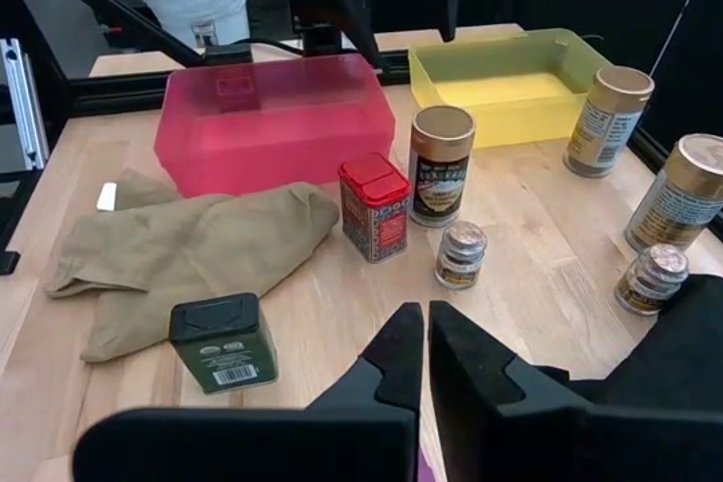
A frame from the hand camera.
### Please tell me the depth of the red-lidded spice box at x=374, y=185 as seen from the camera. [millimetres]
381 millimetres.

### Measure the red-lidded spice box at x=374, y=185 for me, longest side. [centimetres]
10.0 centimetres.

